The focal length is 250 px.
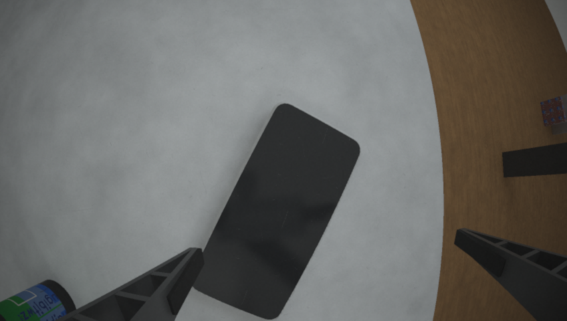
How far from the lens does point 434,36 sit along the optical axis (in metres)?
1.120

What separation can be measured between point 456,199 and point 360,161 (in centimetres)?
120.0

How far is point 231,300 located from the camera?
15.4 cm

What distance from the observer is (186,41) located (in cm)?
17.3

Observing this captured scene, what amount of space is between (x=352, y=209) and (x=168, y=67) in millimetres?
177

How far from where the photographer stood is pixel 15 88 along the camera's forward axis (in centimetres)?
14.1

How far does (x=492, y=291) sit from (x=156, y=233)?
1.883 meters

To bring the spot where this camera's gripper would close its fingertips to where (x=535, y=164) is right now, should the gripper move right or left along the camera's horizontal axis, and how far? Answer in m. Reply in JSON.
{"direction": "right", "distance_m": 1.375}

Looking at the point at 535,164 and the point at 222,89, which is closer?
the point at 222,89

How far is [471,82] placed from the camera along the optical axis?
113.6cm

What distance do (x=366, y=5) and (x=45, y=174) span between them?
1.093ft

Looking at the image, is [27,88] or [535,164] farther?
[535,164]

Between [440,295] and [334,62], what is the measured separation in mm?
1363

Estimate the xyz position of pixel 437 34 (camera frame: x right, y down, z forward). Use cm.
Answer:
(89.2, -73.0, 112.7)

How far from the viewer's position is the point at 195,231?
163mm

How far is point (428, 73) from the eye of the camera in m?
0.204

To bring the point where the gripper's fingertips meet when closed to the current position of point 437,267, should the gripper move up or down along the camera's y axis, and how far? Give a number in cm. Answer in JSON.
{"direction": "down", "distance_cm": 6.5}

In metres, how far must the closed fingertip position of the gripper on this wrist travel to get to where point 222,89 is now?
0.139

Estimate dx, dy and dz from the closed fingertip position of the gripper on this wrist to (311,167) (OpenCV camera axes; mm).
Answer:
(-3, -30, 82)

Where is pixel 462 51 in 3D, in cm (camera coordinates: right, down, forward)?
(109.2, -66.3, 115.0)

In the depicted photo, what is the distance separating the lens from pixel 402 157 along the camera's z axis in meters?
0.191

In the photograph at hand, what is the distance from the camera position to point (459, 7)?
120.6 cm

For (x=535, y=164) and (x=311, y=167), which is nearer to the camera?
(x=311, y=167)

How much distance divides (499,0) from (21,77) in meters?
2.954

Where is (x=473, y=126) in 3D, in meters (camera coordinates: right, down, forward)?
(1.062, -0.188, 1.105)
